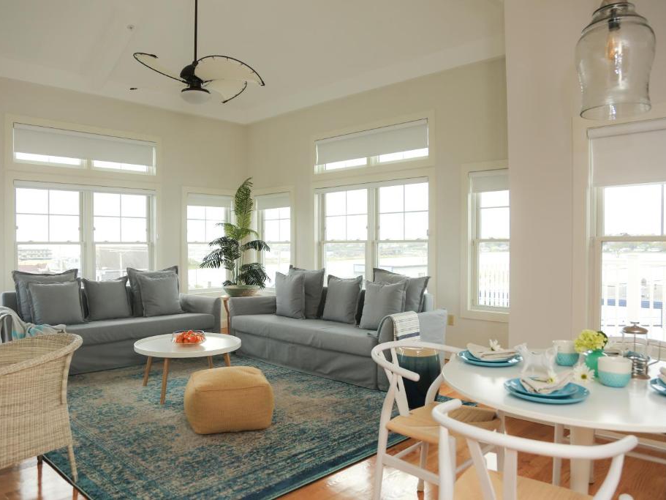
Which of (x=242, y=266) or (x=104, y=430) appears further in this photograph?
(x=242, y=266)

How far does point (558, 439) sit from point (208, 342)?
9.48 ft

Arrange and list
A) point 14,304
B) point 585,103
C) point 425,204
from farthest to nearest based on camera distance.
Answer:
point 425,204 → point 14,304 → point 585,103

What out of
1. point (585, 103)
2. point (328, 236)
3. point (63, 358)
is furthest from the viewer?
point (328, 236)

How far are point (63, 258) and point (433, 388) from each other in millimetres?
5421

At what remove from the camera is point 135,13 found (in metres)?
5.28

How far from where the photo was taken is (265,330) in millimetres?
5222

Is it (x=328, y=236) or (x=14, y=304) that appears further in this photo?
(x=328, y=236)

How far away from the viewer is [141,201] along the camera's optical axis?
690 centimetres

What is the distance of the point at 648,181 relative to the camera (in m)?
3.20

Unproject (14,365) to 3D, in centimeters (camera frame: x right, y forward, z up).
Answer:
(-148, 229, -54)

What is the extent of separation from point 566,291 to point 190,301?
412 centimetres

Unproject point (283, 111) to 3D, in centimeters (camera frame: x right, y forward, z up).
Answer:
(-73, 729, 202)

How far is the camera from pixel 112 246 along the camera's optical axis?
6.64m

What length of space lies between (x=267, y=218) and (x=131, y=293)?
2667 millimetres

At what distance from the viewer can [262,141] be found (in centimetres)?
771

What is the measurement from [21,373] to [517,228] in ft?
10.3

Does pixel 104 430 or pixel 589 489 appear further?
pixel 104 430

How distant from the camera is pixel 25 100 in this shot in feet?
19.0

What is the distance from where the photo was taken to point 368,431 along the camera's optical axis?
3.33 meters

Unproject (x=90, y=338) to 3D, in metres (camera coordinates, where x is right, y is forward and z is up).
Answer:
(-2.34, 4.77, -0.85)

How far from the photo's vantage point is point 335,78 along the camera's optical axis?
6506 mm

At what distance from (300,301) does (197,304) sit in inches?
50.2
